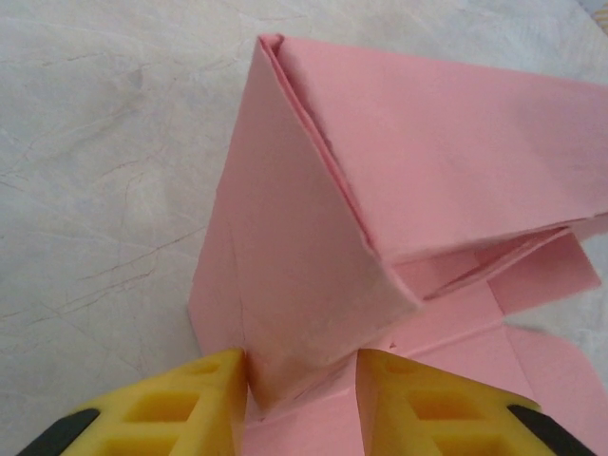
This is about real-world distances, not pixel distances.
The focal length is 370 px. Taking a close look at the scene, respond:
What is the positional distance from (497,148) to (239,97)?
13.2cm

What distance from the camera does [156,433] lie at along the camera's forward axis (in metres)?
0.058

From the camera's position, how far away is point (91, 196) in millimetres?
134

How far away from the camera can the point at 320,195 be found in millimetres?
61

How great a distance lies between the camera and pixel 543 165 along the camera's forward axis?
0.085 metres

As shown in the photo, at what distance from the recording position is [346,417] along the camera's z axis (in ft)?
0.450

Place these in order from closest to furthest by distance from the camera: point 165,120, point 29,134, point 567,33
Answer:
point 29,134 → point 165,120 → point 567,33

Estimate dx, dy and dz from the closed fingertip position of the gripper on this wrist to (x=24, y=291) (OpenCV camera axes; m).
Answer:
(-0.085, -0.016, 0.021)

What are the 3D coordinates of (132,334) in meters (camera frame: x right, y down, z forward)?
(-0.054, 0.034, 0.121)

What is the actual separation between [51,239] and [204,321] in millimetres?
58

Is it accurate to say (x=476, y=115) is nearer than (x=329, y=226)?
No

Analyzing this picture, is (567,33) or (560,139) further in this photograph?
(567,33)

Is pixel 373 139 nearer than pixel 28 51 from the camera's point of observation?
Yes

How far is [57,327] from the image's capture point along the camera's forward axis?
0.372ft

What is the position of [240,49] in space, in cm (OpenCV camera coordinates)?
(-3.0, -9.4, 19.5)

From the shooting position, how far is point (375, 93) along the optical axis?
0.072 meters

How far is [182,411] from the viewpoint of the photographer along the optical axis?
0.072 metres

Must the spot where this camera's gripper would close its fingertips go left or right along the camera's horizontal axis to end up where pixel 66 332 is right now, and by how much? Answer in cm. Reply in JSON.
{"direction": "left", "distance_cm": 7.2}

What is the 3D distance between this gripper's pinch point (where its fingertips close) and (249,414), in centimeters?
2.5

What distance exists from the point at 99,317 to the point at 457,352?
0.492 ft

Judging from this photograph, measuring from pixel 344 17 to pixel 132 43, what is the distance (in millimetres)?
143

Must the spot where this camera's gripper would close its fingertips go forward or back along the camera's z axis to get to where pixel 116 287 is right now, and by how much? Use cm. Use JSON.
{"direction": "forward", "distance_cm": 3.2}

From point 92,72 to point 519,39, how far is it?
37.1 cm

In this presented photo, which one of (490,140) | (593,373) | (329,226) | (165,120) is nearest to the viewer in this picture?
(329,226)

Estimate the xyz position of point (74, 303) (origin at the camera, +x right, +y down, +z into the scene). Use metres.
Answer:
(-0.071, 0.024, 0.118)

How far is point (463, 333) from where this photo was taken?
176 mm

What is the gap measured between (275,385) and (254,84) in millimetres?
67
